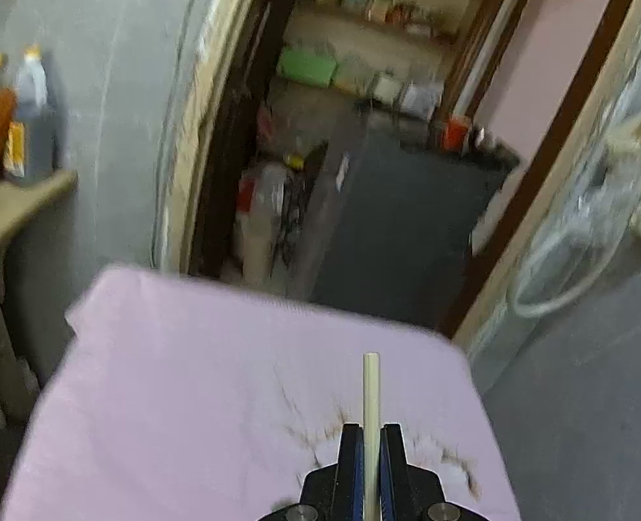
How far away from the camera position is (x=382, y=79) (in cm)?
172.8

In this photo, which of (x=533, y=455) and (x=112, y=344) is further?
(x=533, y=455)

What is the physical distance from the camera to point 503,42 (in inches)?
57.00

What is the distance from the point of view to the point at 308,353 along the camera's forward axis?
45.4cm

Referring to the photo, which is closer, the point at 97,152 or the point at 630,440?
the point at 630,440

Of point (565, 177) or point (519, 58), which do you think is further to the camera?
point (519, 58)

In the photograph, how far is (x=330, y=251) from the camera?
47.27 inches

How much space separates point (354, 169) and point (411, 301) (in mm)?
492

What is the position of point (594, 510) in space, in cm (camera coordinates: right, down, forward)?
(48.7, 43.0, 48.3)

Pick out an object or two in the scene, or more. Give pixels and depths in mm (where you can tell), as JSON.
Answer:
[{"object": "pale chopstick", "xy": [371, 393]}, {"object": "dark cabinet", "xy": [401, 225], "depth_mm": 1161}, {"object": "pink flowered cloth", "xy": [180, 388], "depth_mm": 362}]

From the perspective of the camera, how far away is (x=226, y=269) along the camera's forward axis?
5.870 feet

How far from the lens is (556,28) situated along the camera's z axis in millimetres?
1073

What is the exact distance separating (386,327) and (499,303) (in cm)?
44.7

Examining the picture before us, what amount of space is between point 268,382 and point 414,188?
84.0 centimetres

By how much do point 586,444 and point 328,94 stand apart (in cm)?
173.5

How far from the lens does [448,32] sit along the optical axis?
1.66 meters

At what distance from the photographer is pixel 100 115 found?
63.7 cm

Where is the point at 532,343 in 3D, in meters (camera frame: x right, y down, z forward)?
(0.502, 0.184, 0.841)
